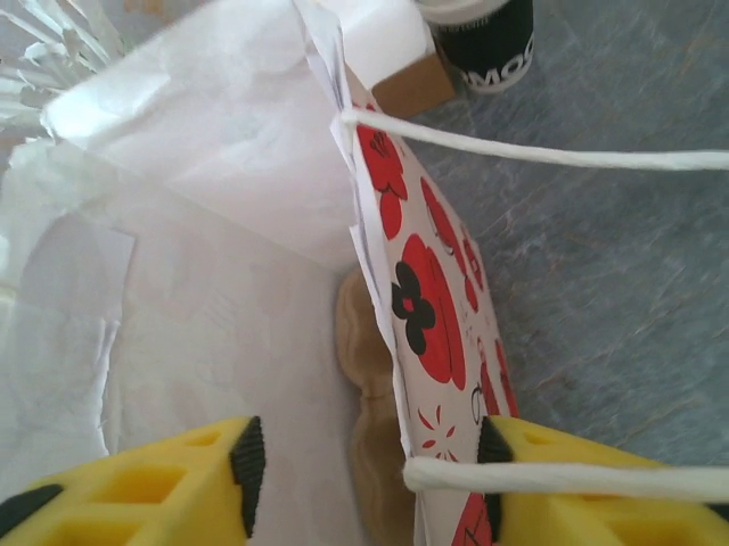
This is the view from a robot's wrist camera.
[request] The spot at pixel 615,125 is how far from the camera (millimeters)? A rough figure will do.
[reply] 328
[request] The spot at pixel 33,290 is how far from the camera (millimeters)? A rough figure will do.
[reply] 158
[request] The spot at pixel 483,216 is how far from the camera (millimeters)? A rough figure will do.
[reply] 355
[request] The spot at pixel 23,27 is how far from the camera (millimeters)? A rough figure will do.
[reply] 393
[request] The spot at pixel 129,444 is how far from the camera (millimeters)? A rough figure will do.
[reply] 168
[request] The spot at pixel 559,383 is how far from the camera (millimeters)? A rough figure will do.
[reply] 299
